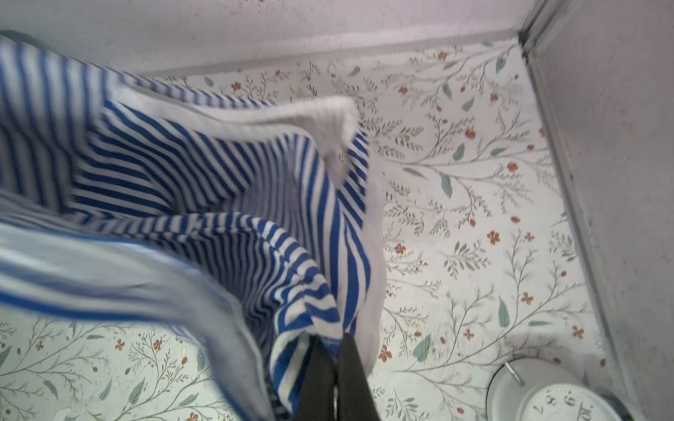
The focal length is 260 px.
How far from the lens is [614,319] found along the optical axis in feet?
1.174

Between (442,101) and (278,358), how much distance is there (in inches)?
17.09

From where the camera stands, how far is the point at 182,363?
0.357 meters

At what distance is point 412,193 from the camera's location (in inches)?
15.03

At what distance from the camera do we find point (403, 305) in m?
0.346

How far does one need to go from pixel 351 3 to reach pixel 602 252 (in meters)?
0.525

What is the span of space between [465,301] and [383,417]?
0.168 metres

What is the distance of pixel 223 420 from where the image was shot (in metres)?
0.335

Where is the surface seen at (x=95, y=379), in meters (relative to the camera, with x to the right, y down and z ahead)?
(-0.337, 0.221, 0.363)

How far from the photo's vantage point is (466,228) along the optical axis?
14.23 inches

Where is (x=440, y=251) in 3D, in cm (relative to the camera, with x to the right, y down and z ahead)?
(14.4, 5.3, 35.8)

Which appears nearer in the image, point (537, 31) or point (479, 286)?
point (479, 286)

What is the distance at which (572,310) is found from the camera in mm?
324

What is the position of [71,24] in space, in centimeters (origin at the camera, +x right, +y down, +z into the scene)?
(-45.6, -30.0, 43.0)

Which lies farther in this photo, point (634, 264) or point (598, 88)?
point (598, 88)

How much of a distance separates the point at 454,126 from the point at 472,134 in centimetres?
2.8

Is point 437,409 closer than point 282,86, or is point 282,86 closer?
point 437,409

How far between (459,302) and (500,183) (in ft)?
0.560

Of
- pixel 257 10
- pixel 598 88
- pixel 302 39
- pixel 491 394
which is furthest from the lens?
pixel 302 39

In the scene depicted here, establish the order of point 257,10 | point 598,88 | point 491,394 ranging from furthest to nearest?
point 257,10, point 598,88, point 491,394

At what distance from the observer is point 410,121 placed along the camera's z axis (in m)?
0.411

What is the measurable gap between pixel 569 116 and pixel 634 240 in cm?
19.5

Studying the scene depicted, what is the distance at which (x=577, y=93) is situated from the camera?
391 millimetres
